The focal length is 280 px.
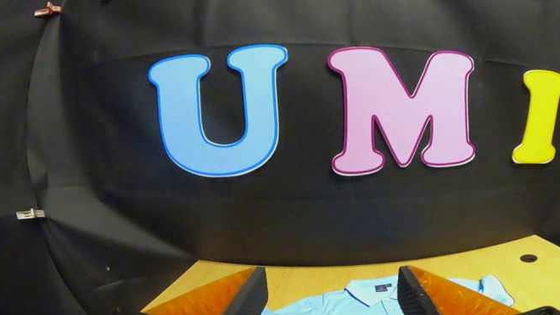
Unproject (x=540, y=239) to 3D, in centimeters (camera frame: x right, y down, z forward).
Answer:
(77.2, 30.8, 51.6)

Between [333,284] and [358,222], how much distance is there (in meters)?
0.192

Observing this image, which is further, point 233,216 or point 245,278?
point 233,216

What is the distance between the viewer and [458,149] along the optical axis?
534mm

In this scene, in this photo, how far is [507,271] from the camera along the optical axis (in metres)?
0.443

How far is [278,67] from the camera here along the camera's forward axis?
1.829ft

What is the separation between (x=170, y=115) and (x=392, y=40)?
0.532 metres

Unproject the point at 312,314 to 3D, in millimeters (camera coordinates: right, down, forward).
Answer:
(48, 378, 493)

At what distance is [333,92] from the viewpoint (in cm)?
55.2

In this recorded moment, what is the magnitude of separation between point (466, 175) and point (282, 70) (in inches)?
20.15

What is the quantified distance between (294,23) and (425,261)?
75.9cm

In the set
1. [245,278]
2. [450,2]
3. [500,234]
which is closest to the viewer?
[245,278]

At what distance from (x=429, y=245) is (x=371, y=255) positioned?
16.4 centimetres

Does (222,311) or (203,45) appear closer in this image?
(222,311)

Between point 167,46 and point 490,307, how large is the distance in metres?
0.722

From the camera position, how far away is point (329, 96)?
0.554 meters

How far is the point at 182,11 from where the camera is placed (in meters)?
0.557

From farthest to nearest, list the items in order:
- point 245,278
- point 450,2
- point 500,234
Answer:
point 500,234, point 450,2, point 245,278

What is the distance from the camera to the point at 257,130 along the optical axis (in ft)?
1.899

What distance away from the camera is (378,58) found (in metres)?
0.524

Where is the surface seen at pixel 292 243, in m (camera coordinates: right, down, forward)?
(0.024, 0.251, 0.682)

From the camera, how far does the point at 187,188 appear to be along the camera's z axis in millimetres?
636

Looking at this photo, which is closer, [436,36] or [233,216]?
[436,36]
